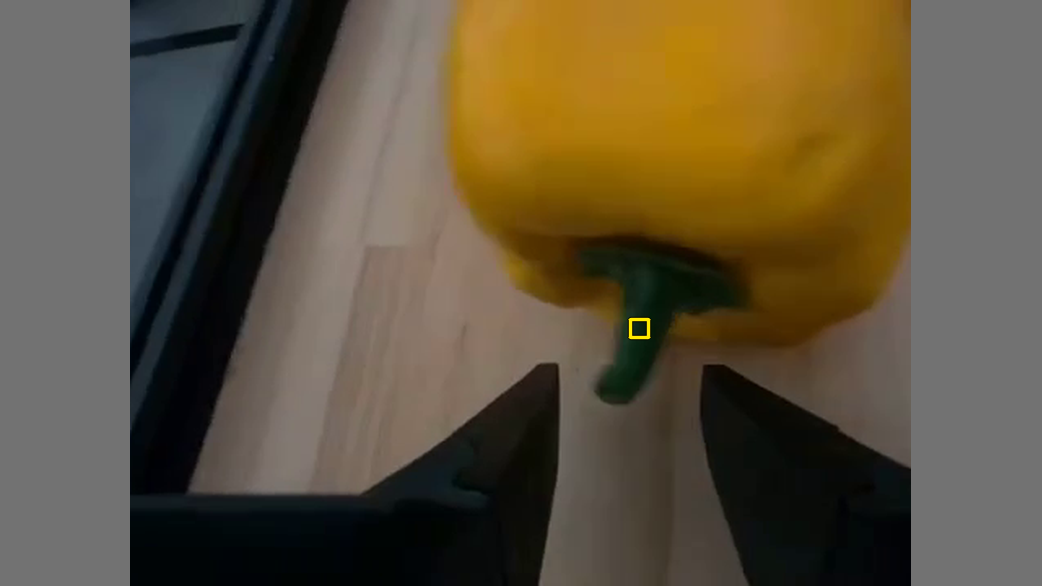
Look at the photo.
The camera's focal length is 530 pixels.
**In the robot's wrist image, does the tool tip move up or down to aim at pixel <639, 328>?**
up

